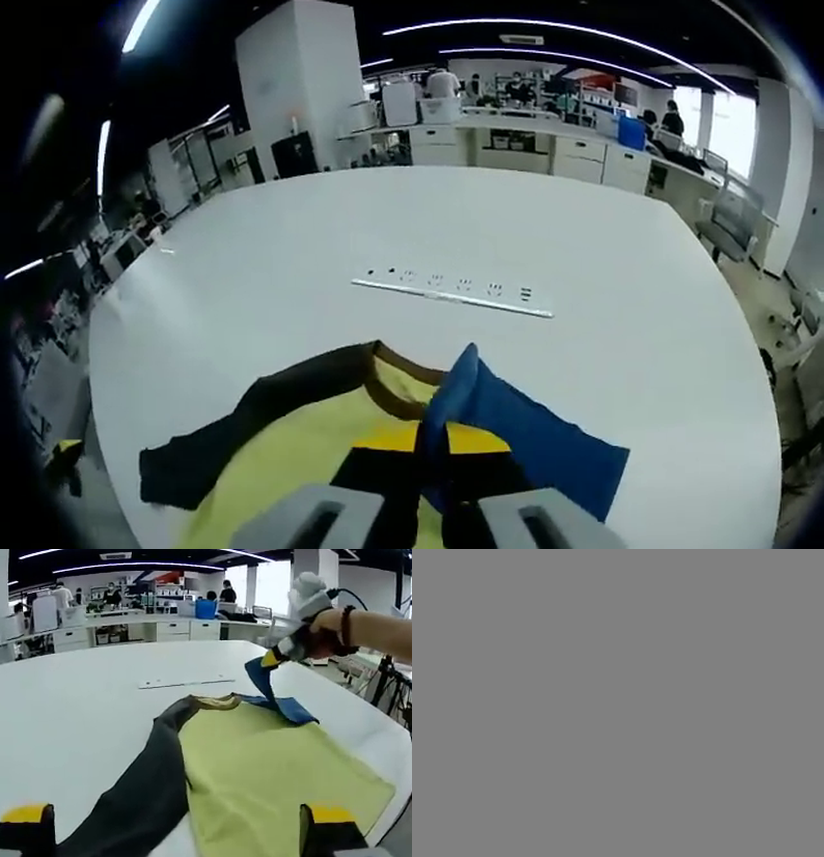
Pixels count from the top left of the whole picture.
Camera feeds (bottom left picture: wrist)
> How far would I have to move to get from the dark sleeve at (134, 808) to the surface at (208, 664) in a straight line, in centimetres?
63.2 cm.
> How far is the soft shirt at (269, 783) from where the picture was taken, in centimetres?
30.5 cm.
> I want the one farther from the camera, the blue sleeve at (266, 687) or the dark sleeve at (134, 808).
The blue sleeve.
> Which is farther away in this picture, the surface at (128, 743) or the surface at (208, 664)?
The surface at (208, 664).
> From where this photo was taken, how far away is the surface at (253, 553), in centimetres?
463.9 cm.
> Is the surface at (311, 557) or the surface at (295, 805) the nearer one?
The surface at (295, 805).
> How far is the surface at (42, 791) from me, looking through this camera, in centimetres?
24.5 cm.
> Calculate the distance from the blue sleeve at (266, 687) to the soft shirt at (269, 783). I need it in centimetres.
20.0 cm.
